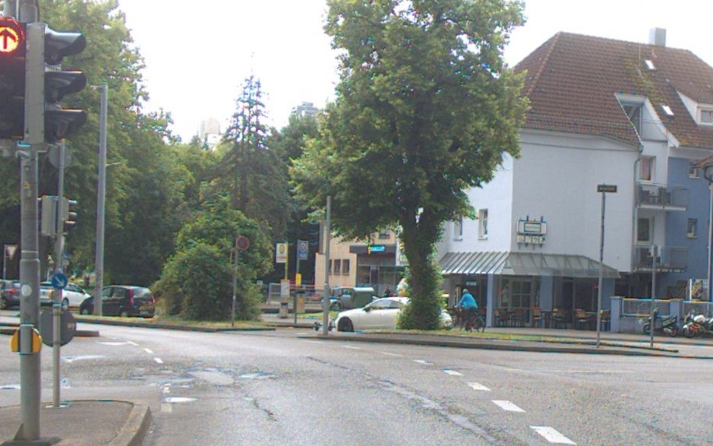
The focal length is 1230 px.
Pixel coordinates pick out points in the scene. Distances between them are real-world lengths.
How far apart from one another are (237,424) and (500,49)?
2538 cm

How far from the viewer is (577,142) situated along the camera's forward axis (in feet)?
188

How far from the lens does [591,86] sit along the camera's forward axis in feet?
199

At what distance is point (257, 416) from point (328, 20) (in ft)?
76.4

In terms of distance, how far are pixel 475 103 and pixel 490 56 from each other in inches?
54.3

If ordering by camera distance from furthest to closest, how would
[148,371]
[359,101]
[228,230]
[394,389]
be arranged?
[228,230], [359,101], [148,371], [394,389]

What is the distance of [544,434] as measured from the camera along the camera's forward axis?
41.0 feet

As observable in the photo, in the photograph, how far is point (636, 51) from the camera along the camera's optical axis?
64.6 metres

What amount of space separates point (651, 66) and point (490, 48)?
31694 mm

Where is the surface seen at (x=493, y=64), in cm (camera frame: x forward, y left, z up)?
(3429, -384, 421)

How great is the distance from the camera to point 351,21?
36294 millimetres

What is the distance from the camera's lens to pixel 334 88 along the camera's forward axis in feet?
117

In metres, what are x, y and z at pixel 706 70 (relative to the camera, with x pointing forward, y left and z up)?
(65.39, -18.98, 7.95)

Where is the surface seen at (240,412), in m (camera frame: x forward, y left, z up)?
(14.60, 1.35, -2.13)

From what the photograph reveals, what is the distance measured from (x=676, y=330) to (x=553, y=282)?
9146 mm

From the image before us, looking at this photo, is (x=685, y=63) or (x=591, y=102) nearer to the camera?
(x=591, y=102)

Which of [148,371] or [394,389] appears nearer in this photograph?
[394,389]

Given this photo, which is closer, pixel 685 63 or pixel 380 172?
pixel 380 172

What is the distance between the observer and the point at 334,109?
3616 cm

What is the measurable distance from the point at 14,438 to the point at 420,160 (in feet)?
91.2

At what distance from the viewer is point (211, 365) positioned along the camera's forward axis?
2250 cm

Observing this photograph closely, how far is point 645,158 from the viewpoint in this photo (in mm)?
59569

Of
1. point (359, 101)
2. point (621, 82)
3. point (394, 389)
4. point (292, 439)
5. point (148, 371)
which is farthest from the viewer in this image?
point (621, 82)
